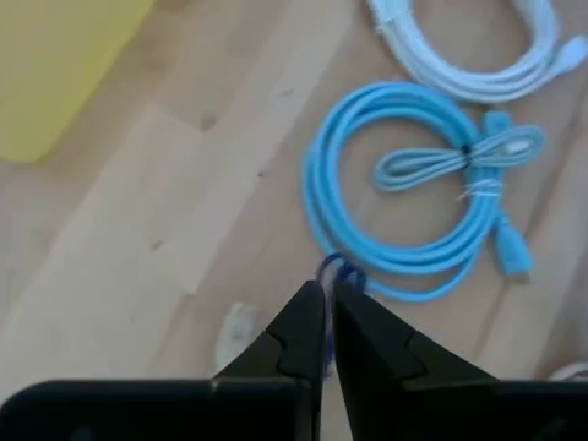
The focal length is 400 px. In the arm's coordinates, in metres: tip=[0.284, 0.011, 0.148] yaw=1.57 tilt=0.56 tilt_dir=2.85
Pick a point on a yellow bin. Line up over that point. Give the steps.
Yellow bin: pixel (4, 61)
Going straight down, the gripper lands at: (264, 296)
Offset right in the image ≈ -0.169 m
Offset up in the image ≈ 0.147 m
Image right, in the arm's axes = (cos(yaw), sin(yaw)) = (cos(1.57), sin(1.57)) = (0.001, 1.000)
Image up, in the arm's axes = (-sin(yaw), cos(yaw)) = (-1.000, 0.001)
Move = offset right · image right + offset up · image up = -0.169 · (0.001, 1.000) + 0.147 · (-1.000, 0.001) = (-0.147, -0.169) m
New position = tip + move = (0.284, 0.011) + (-0.147, -0.169) = (0.137, -0.158) m
Distance to move = √((-0.147)² + (-0.169)²) = 0.224 m
Lined up before the move (within 0.02 m)? 0.224 ≥ 0.02, so no
